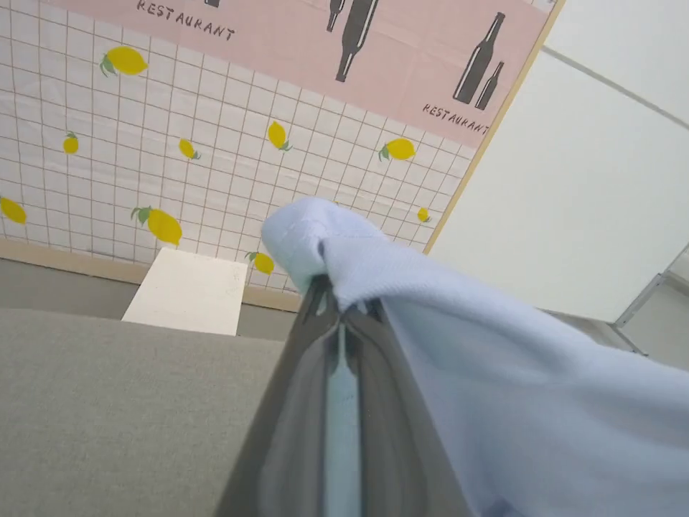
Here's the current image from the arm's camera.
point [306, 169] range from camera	81.3 cm
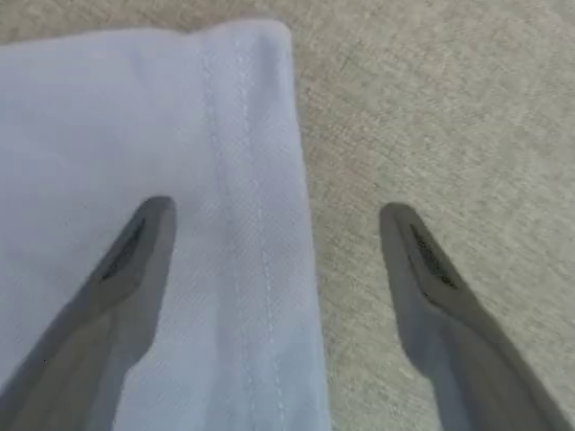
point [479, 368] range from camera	7.9 cm
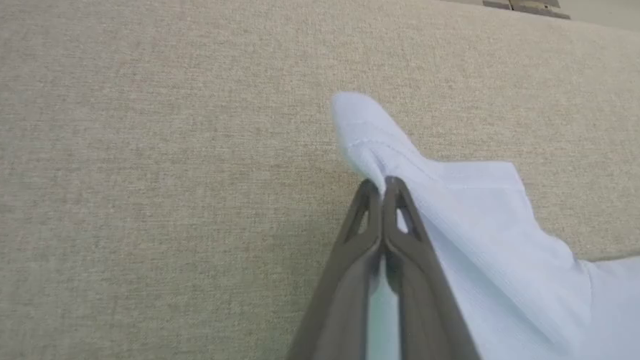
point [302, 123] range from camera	19.6 cm
